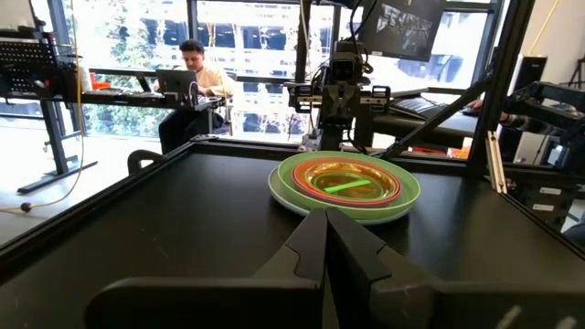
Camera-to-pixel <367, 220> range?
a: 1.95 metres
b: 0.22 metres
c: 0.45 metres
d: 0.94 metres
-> c
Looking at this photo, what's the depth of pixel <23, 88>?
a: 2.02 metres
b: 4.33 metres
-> a
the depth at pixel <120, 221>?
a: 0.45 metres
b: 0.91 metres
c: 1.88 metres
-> a
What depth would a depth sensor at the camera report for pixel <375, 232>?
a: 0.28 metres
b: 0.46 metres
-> b
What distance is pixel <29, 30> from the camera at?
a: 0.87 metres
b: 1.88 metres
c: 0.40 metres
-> b
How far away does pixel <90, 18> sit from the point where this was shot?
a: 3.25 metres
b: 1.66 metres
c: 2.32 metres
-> a
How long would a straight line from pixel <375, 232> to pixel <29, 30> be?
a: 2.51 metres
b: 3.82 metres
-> a
